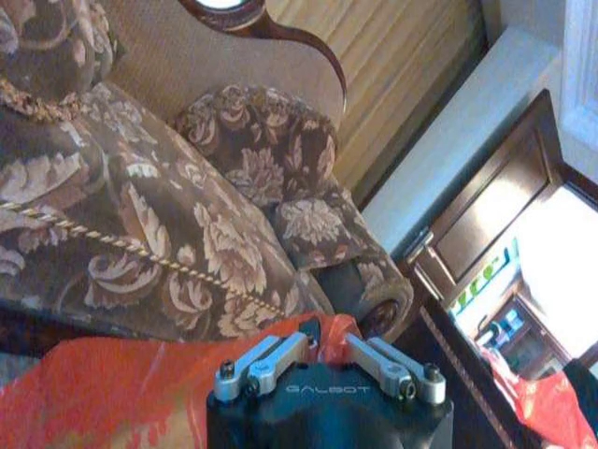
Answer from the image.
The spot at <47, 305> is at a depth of 0.6 m.
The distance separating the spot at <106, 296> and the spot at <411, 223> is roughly 2.3 m.
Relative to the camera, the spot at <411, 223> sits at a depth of 2.5 m.
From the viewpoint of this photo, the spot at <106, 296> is 0.6 m away.
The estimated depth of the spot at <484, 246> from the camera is 2.7 m.
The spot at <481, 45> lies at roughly 3.1 m from the camera.
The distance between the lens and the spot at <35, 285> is 0.6 m.
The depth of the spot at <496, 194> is 2.5 m.
